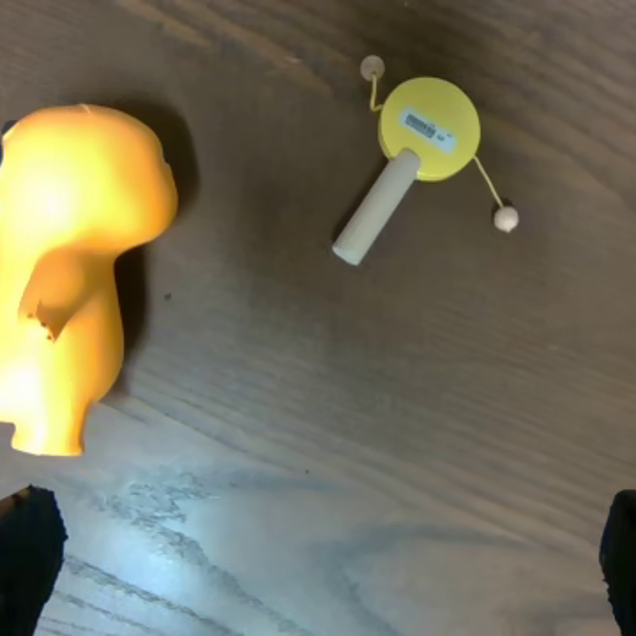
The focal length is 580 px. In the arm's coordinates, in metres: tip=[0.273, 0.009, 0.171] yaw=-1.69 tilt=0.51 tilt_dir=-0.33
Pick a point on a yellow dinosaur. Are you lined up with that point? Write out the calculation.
Yellow dinosaur: pixel (82, 177)
Going straight down, the gripper lands at: (277, 405)
Error right in the image ≈ -0.076 m
Error up in the image ≈ 0.090 m
Image right, in the arm's axes = (cos(yaw), sin(yaw)) = (cos(-1.69), sin(-1.69)) = (-0.119, -0.993)
Image up, in the arm's axes = (-sin(yaw), cos(yaw)) = (0.993, -0.119)
Move = error right * image right + error up * image up = -0.076 * (-0.119, -0.993) + 0.090 * (0.993, -0.119) = (0.098, 0.065) m
Target = tip + move = (0.273, 0.009) + (0.098, 0.065) = (0.371, 0.074) m
Length of the move = sqrt(0.098^2 + 0.065^2) = 0.118 m
Lined up (within 0.02 m)? 0.118 >= 0.02, so no
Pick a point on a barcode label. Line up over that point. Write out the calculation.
Barcode label: pixel (412, 121)
Going straight down, the gripper lands at: (277, 405)
Error right in the image ≈ 0.062 m
Error up in the image ≈ 0.136 m
Image right, in the arm's axes = (cos(yaw), sin(yaw)) = (cos(-1.69), sin(-1.69)) = (-0.119, -0.993)
Image up, in the arm's axes = (-sin(yaw), cos(yaw)) = (0.993, -0.119)
Move = error right * image right + error up * image up = 0.062 * (-0.119, -0.993) + 0.136 * (0.993, -0.119) = (0.128, -0.078) m
Target = tip + move = (0.273, 0.009) + (0.128, -0.078) = (0.401, -0.069) m
Length of the move = sqrt(0.128^2 + (-0.078)^2) = 0.150 m
Lined up before the move (within 0.02 m)? 0.150 >= 0.02, so no
